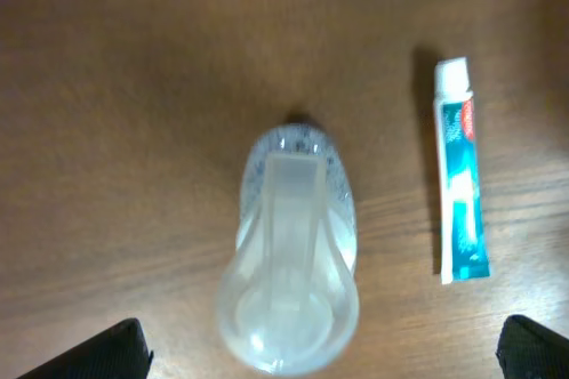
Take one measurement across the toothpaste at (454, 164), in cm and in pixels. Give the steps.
Actual span: about 14.4 cm
Endpoints: (445, 61), (465, 278)
Span in the image = sqrt((465 - 445)^2 + (278 - 61)^2) = 218 px
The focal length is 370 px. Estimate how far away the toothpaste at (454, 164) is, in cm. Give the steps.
Depth = focal length * actual span / span in the image = 370 * 14.4 / 218 = 24.4 cm
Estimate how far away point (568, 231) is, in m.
0.26
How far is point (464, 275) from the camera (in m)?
0.26
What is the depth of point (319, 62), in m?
0.23
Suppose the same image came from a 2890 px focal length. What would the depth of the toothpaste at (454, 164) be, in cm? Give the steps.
Depth = focal length * actual span / span in the image = 2890 * 14.4 / 218 = 190.9 cm
